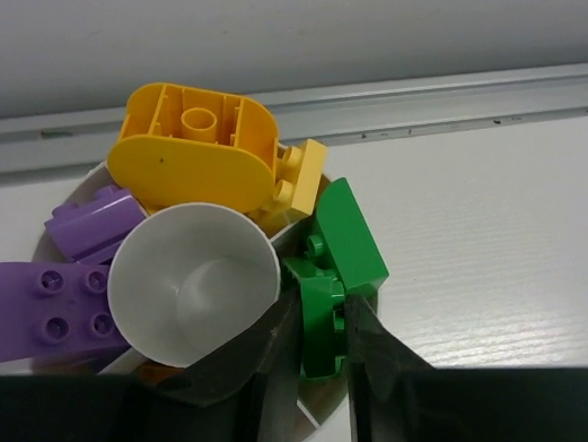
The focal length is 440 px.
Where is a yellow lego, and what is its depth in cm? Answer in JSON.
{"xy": [191, 144], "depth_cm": 15.4}
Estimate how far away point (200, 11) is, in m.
0.271
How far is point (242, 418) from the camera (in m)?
0.077
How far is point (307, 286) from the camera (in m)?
0.136
